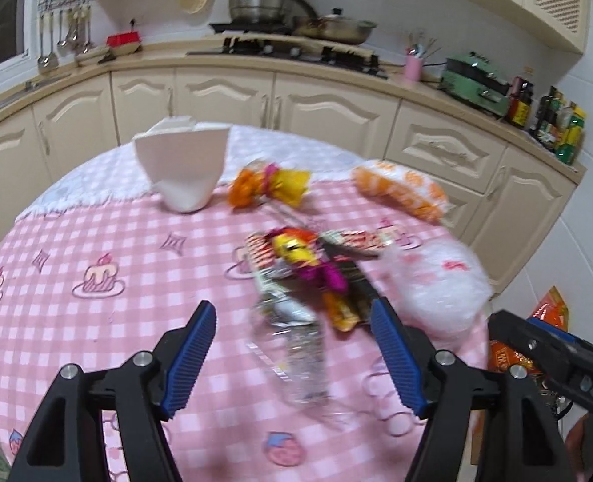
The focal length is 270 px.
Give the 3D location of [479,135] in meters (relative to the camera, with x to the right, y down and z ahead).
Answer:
(0.597, -0.336, 0.692)

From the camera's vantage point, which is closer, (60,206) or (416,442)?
(416,442)

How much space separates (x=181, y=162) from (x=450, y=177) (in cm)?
87.7

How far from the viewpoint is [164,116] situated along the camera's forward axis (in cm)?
95.3

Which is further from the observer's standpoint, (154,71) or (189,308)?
(154,71)

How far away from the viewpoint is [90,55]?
3.063ft

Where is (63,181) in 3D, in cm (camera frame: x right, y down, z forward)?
(-34.5, -8.6, 28.9)

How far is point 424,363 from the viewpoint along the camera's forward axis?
0.238 ft

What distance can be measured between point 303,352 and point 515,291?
50.90 inches

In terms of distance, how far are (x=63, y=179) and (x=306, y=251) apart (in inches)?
15.14

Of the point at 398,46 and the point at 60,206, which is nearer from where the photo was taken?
the point at 60,206

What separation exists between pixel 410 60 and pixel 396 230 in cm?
105.7

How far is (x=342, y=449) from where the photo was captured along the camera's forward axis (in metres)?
0.131

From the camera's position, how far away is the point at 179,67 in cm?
79.9

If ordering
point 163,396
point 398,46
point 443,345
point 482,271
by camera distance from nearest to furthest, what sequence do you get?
point 163,396 → point 443,345 → point 482,271 → point 398,46

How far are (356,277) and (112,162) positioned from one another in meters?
0.374

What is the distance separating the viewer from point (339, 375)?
0.170 meters

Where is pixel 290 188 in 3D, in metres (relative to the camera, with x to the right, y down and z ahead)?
(-0.006, -0.054, 0.281)

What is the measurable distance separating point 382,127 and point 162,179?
29.19 inches

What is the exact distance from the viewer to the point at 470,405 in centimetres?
5.2

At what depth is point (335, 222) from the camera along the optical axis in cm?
29.2

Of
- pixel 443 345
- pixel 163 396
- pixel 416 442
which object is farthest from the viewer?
pixel 443 345

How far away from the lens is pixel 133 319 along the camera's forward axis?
176mm
